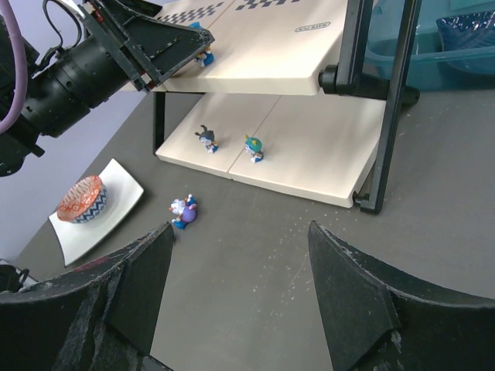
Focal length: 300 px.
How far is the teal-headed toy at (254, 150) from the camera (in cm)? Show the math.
Actual span ≈ 4.7 cm
Endpoints: (252, 136), (256, 162)
Span in the image = √((256 − 252)² + (162 − 136)²) = 26 px
Distance from the camera = focal length × actual span / span in the image = 300 × 4.7 / 26 = 54.2 cm
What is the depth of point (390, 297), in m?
0.067
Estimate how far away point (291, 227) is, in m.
0.457
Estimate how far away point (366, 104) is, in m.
0.505
